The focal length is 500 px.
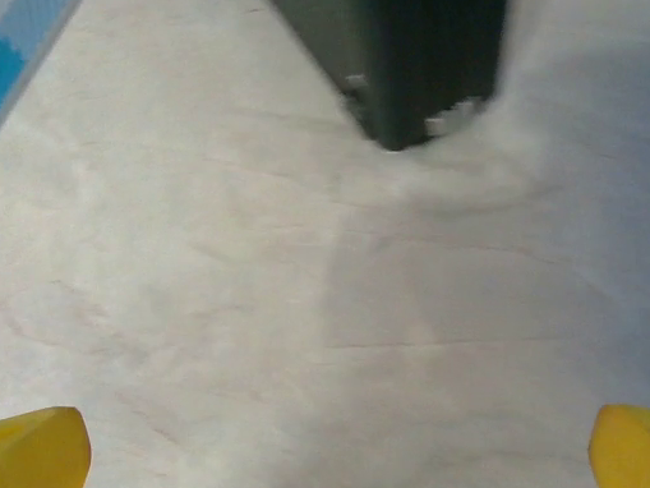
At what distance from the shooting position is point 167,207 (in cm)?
26.7

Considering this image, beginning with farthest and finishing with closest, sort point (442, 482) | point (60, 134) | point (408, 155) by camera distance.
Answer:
point (60, 134) > point (408, 155) > point (442, 482)

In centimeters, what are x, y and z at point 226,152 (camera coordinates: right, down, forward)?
(-5.3, -4.9, 27.3)

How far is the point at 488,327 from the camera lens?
21.0 cm

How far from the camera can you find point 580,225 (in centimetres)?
21.8

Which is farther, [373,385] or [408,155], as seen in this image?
[408,155]

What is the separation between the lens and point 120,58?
31.9cm

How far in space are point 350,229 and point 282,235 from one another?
3.4cm

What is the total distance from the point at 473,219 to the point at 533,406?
8.4cm

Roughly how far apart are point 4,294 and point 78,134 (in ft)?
0.33

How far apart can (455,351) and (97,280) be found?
181mm

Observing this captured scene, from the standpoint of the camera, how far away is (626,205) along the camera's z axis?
217mm

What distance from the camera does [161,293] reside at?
0.25m

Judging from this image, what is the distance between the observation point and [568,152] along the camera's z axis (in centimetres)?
23.2

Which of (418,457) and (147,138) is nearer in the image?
(418,457)

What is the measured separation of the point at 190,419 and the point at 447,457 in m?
0.11

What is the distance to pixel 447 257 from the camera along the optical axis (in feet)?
0.74

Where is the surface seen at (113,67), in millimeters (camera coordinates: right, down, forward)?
(-134, -112, 317)

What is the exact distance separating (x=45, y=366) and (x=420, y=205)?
199mm

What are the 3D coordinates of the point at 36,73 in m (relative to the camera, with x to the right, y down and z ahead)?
(-0.190, -0.112, 0.331)

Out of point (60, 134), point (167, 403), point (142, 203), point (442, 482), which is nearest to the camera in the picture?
point (442, 482)

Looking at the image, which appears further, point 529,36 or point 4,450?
point 529,36

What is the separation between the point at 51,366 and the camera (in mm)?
246
